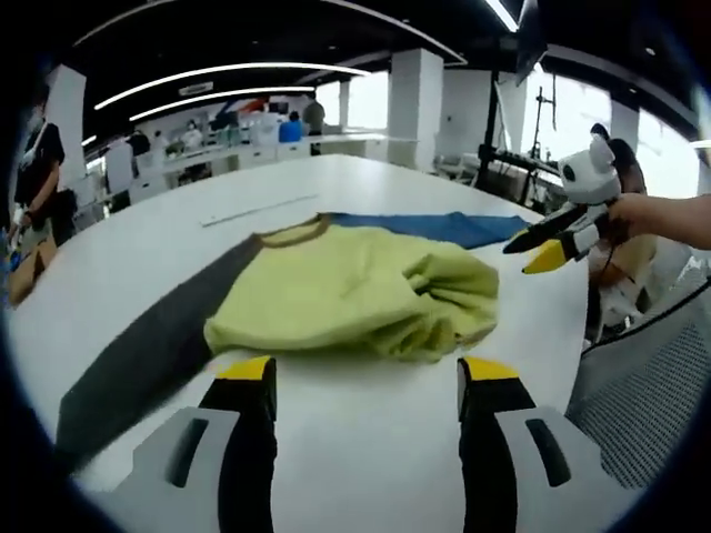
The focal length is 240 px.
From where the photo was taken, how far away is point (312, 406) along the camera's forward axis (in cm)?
13.8

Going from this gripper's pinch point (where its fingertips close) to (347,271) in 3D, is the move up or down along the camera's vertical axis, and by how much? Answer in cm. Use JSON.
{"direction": "up", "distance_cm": 4.1}

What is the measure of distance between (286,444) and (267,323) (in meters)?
0.10

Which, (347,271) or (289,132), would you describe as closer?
(347,271)

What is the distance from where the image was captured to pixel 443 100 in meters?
3.64

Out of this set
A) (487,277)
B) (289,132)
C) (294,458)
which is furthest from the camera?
(289,132)

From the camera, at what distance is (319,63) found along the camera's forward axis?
3.68 metres

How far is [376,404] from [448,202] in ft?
1.60

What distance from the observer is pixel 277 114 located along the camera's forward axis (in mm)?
1981

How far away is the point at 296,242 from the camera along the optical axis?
321mm

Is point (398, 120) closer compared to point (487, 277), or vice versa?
point (487, 277)

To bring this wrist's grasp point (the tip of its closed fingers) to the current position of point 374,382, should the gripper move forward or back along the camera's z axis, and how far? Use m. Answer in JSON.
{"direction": "forward", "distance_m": 0.035}

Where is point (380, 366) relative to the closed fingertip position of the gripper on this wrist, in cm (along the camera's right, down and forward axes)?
(1.4, 3.0, 4.6)

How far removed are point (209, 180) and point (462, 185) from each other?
0.93 m

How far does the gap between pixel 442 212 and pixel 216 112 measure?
6314mm

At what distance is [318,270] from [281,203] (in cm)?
27.9

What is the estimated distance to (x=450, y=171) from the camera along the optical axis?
2.90m

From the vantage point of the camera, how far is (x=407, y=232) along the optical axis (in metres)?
0.37

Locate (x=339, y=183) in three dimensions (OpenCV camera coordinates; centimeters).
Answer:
(-7.1, -21.5, 61.4)

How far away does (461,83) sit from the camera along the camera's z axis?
3.26m

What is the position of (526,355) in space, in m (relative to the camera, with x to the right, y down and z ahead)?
(0.150, 0.087, 0.170)

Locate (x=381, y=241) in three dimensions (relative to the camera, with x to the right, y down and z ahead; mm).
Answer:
(22, -29, 323)

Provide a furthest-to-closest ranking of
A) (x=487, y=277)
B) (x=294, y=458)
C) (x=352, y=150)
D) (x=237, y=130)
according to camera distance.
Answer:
(x=237, y=130), (x=352, y=150), (x=487, y=277), (x=294, y=458)

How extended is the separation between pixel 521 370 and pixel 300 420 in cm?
18.3

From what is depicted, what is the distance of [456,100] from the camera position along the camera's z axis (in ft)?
11.45

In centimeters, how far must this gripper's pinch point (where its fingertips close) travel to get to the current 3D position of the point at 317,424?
6.4

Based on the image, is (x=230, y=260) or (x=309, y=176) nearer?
(x=230, y=260)
